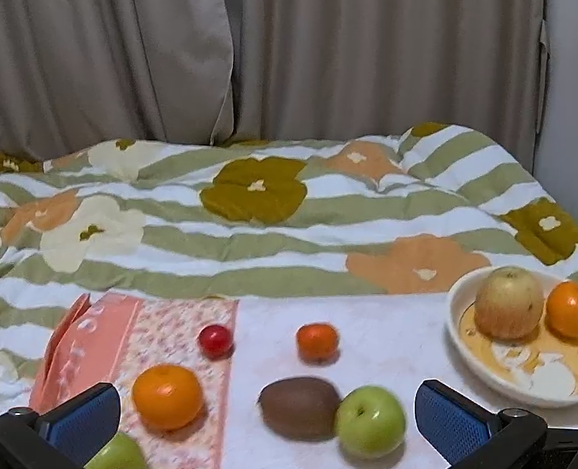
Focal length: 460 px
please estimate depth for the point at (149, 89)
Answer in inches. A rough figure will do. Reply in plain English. The depth of the point at (149, 89) is 52 inches.
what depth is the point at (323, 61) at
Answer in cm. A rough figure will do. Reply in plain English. From the lens, the point at (323, 61) is about 137 centimeters away.
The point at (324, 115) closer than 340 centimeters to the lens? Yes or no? Yes.
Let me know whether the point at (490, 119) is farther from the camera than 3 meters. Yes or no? No.
